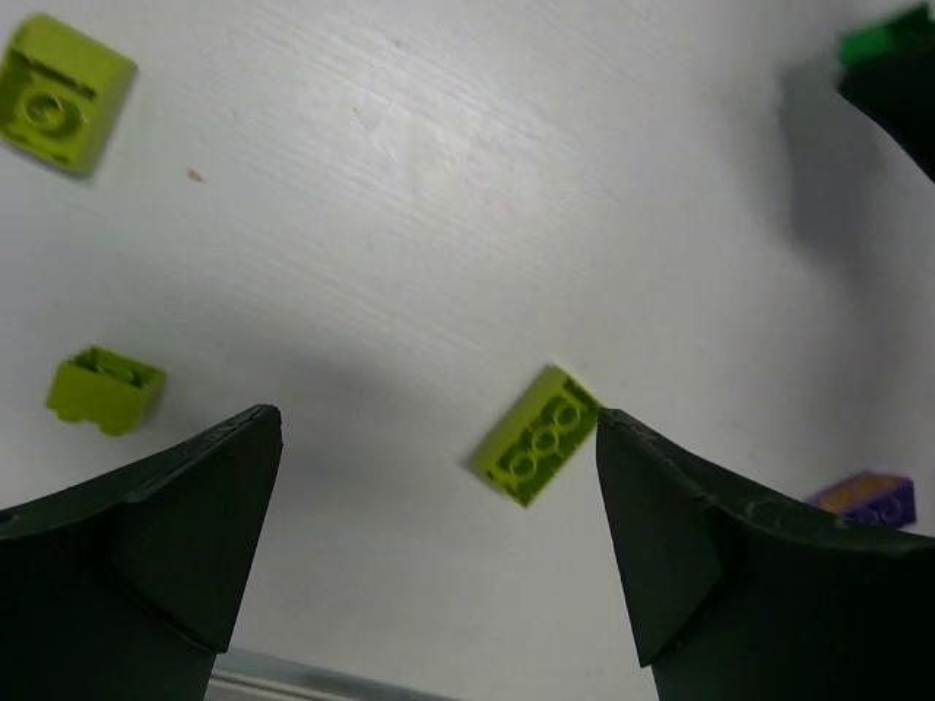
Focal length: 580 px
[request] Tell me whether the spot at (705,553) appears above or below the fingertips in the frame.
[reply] Below
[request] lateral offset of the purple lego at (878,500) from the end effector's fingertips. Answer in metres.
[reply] Right 0.252 m
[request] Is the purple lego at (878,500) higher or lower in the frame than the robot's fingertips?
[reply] Lower
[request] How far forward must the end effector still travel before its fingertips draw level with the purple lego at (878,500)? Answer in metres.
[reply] 0.065 m
